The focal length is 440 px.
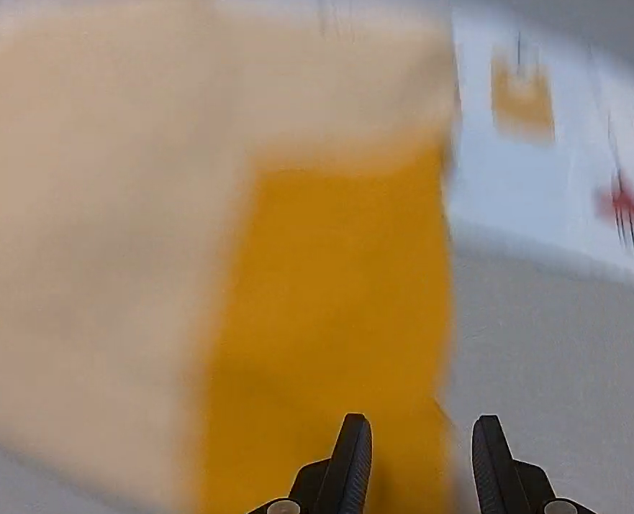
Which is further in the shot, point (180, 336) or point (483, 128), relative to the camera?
point (483, 128)

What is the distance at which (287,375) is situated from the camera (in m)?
0.209

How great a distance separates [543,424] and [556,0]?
1.861 ft

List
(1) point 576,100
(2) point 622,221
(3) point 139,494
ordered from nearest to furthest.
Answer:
1. (3) point 139,494
2. (2) point 622,221
3. (1) point 576,100

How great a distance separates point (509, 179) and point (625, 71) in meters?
0.301

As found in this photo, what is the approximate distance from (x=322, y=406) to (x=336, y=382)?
0.014 m

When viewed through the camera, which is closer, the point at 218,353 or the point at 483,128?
the point at 218,353

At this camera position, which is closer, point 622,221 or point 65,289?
point 65,289

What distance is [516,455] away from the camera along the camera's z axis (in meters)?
0.205

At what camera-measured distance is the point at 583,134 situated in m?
0.336

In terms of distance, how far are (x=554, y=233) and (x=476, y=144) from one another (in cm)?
9.1

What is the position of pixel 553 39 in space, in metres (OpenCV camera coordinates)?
(0.254, -0.264, 0.417)

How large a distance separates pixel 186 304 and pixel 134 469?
90 mm

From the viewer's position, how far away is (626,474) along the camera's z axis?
0.639 ft

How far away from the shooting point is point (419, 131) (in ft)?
0.936

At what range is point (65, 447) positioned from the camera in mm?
189

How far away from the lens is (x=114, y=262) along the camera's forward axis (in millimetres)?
240

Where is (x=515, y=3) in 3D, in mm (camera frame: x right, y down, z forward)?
(224, -327, 451)

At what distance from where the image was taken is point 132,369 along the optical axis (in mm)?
212

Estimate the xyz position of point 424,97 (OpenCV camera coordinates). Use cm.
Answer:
(7.1, -11.5, 29.7)

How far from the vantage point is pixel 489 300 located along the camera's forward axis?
251 millimetres

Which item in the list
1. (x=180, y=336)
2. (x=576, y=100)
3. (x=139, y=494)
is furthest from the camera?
(x=576, y=100)

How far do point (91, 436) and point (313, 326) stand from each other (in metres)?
0.132
